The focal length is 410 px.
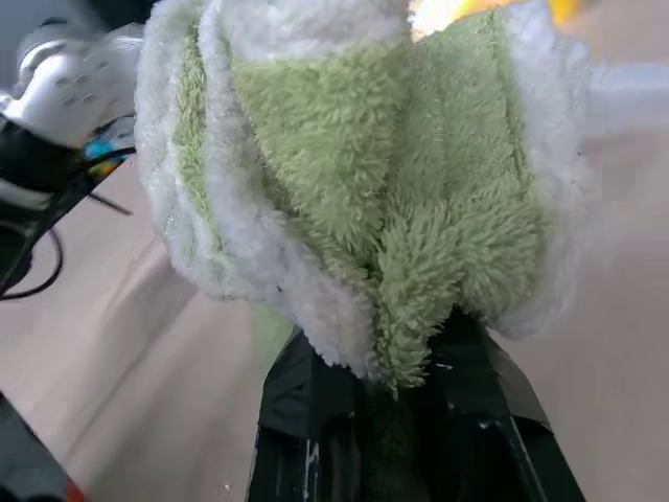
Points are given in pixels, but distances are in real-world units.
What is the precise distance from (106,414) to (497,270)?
305mm

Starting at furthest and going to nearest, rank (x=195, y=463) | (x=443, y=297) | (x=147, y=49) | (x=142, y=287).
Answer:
(x=142, y=287) → (x=195, y=463) → (x=147, y=49) → (x=443, y=297)

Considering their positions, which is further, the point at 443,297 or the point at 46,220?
the point at 46,220

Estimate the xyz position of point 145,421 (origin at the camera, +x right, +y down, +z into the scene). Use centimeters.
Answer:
(-11.7, 10.8, 26.1)

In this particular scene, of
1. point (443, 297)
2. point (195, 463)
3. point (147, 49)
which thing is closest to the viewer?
point (443, 297)

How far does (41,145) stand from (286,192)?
0.239 meters

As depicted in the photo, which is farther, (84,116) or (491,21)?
(84,116)

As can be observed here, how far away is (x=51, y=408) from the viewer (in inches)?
12.41

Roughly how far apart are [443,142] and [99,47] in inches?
8.81

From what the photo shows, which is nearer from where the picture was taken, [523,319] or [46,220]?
[523,319]

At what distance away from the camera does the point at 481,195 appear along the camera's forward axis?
62 mm

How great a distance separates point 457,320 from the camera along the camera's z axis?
0.065 m

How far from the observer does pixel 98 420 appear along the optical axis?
0.923 feet

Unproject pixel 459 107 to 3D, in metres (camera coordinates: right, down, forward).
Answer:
(0.021, -0.023, 0.066)

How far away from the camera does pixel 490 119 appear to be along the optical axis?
66mm

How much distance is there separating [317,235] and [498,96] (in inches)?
1.47

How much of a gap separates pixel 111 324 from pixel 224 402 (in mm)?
172

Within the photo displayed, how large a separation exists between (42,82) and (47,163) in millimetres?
48

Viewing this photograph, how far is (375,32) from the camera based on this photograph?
0.057 metres

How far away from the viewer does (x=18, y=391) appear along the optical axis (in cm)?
35.4

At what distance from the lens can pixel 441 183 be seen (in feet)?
0.205

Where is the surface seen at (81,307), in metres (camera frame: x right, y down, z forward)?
(-0.241, 0.055, 0.397)

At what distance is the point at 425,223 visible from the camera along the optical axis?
2.38 inches
